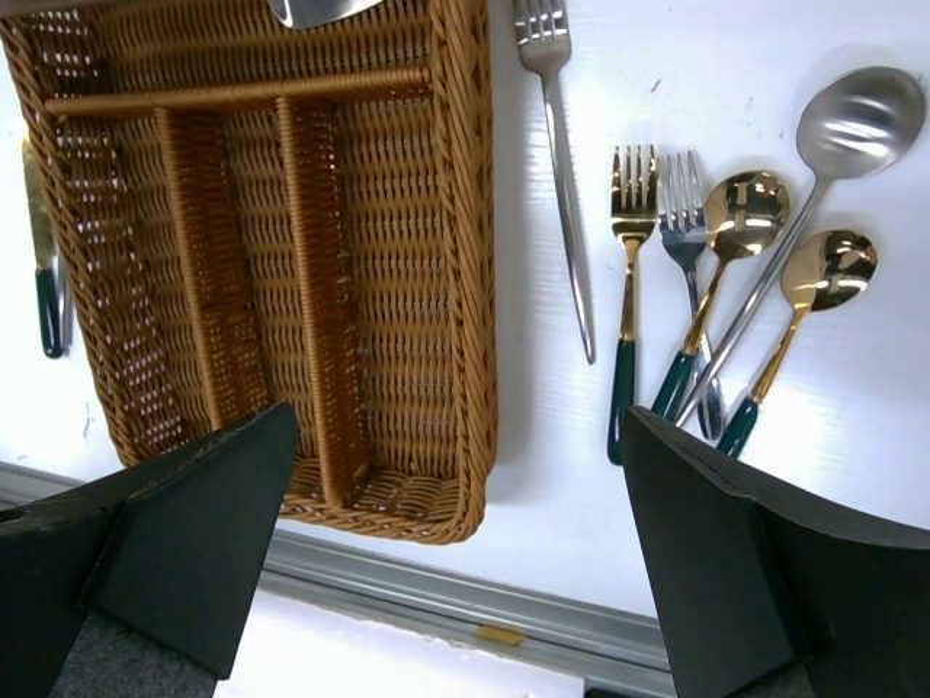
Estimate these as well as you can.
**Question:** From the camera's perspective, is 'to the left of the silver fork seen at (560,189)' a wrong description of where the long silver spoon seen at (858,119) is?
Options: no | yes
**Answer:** yes

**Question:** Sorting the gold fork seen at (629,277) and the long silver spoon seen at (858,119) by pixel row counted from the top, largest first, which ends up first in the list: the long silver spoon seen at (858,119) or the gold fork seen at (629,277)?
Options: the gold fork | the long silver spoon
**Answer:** the gold fork

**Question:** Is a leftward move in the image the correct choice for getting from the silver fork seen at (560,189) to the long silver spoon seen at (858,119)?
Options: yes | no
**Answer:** no

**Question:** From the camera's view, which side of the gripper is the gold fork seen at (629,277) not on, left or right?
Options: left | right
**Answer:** left

